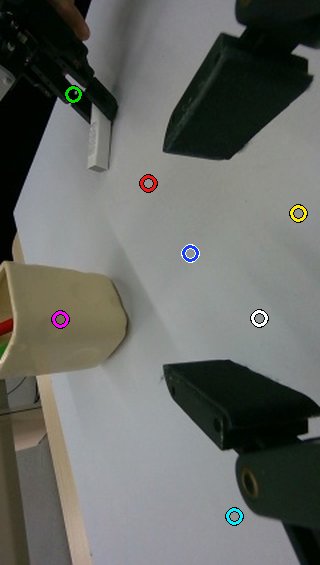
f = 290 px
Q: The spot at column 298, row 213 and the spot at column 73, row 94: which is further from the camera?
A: the spot at column 73, row 94
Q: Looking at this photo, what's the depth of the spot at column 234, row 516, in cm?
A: 19.2 cm
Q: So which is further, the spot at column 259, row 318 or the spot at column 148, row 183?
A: the spot at column 148, row 183
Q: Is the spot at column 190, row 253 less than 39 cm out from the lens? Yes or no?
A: yes
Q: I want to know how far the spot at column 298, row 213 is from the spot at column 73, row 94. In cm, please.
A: 31.2 cm
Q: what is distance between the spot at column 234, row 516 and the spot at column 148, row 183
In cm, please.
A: 28.5 cm
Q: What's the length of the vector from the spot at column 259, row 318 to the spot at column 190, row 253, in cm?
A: 8.1 cm
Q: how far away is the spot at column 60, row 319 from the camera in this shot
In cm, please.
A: 23.5 cm
